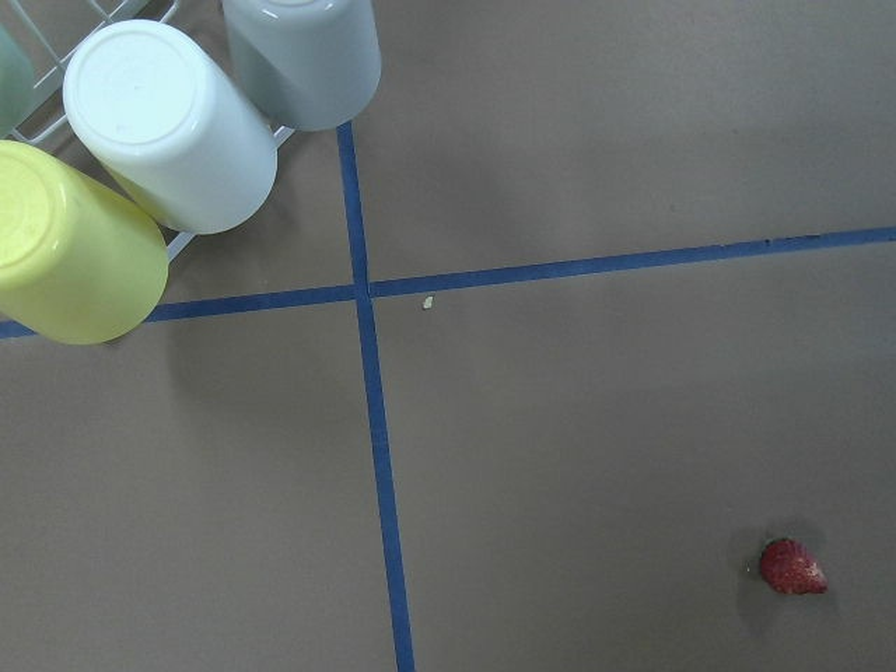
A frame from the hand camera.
| the cup near x=154, y=108 z distance from camera (cm) | 24.4 |
| the cup near x=154, y=108 actual length (cm) | 9.9 |
| the cup near x=154, y=108 real width (cm) | 6.1 |
